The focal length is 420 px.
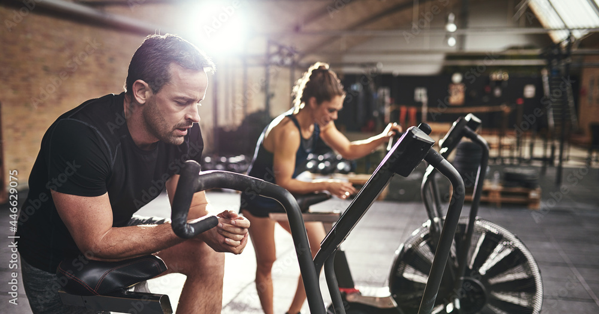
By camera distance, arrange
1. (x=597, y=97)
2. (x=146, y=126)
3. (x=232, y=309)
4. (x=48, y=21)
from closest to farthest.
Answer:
(x=146, y=126)
(x=232, y=309)
(x=48, y=21)
(x=597, y=97)

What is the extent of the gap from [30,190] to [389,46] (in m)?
18.0

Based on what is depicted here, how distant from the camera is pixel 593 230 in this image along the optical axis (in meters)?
4.69

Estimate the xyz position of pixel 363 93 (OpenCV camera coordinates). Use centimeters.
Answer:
(149, -148, 984)

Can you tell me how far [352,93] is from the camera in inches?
337

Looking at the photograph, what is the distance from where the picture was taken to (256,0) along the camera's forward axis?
1006cm

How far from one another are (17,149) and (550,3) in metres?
15.5

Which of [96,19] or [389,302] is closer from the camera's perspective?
[389,302]

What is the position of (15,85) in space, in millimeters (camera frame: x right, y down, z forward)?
(-4221, -1065, 6258)

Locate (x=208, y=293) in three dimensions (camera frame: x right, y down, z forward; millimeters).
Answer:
(-285, 428, 1321)

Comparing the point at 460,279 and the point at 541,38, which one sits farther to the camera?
the point at 541,38

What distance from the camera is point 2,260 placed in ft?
11.1

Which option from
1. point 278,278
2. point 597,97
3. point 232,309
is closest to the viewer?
point 232,309

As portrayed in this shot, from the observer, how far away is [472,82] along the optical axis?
55.3 feet

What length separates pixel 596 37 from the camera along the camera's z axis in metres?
15.2

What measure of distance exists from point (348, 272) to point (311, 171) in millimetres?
4533

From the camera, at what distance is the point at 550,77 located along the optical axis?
726 cm

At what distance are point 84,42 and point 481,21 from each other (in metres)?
15.5

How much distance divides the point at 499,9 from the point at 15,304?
1892cm

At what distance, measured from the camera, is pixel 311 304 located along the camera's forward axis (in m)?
1.08

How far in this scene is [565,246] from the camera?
409 cm

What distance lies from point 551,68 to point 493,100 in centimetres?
993

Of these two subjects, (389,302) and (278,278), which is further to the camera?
(278,278)
